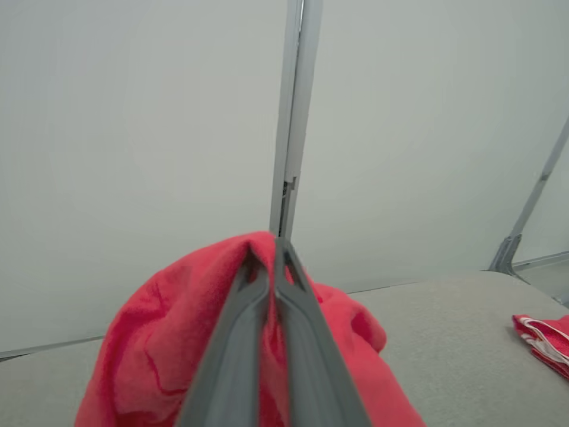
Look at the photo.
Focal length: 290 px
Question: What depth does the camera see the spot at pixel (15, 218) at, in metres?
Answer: The distance from the camera to the spot at pixel (15, 218) is 0.538 m.

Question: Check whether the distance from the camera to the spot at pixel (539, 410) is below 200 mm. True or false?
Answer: false

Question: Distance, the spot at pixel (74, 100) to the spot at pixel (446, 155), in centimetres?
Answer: A straight line from the spot at pixel (74, 100) to the spot at pixel (446, 155) would be 90.1 cm long.

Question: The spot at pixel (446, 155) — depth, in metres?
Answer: From where the picture was taken, the spot at pixel (446, 155) is about 0.849 m away.

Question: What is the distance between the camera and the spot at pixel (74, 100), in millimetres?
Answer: The depth of the spot at pixel (74, 100) is 499 mm.

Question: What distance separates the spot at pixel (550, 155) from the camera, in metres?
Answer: The spot at pixel (550, 155) has a depth from the camera of 1.009 m.

